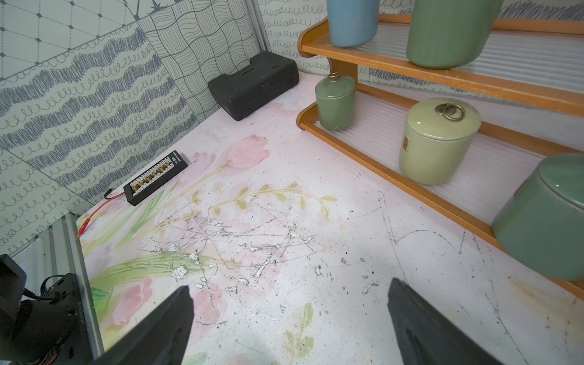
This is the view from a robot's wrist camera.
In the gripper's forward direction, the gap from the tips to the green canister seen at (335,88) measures 33.9cm.
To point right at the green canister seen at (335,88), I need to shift 8.1cm right and 5.9cm up.
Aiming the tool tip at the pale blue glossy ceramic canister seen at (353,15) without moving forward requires 8.9cm right and 15.0cm up.
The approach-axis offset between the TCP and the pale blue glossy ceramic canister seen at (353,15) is 29.2cm.
